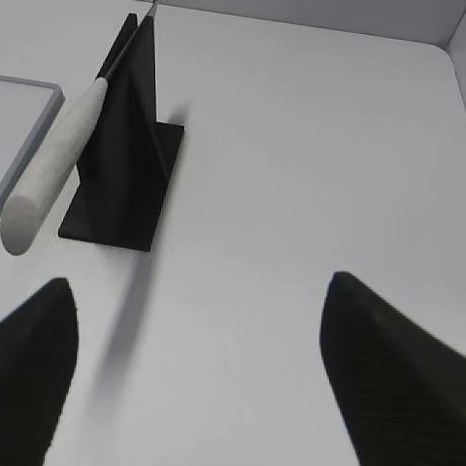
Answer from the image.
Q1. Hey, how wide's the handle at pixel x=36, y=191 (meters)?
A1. Approximately 0.020m

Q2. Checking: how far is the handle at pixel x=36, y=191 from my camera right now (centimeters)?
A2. Approximately 24.5cm

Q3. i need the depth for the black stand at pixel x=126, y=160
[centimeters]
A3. Approximately 39.2cm

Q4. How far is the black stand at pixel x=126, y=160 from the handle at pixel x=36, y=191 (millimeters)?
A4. Approximately 153mm

